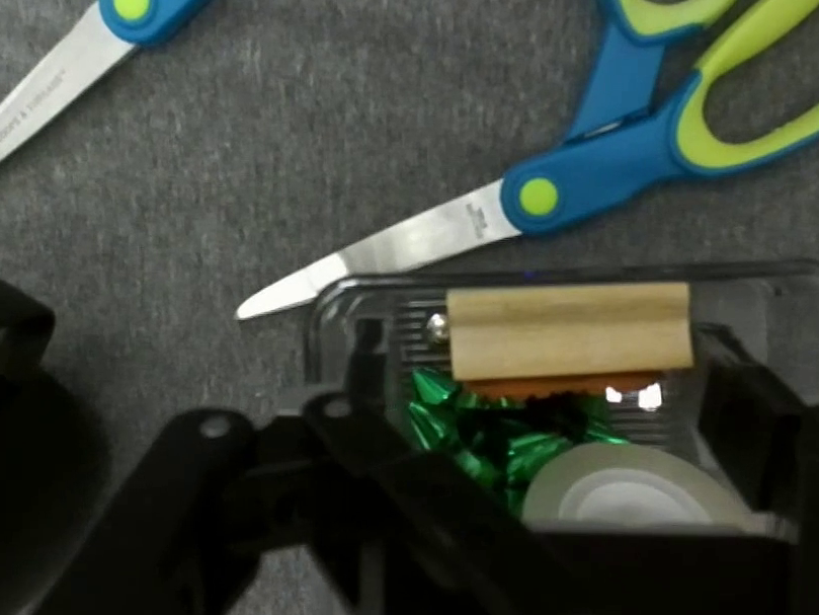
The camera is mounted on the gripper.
1. If x were measured rightward from the left edge, which of the tape roll and the image centre would have the higher x, the object or the centre?
The object
2. Should someone behind the camera, looking the same way, grab the tape roll with their right or left hand if they want to reach across their body?
Left
3. If a printer prints this photo starting from its top edge, which of the tan wooden block seen at 570,331 or the green foil bow gets printed first?
The tan wooden block
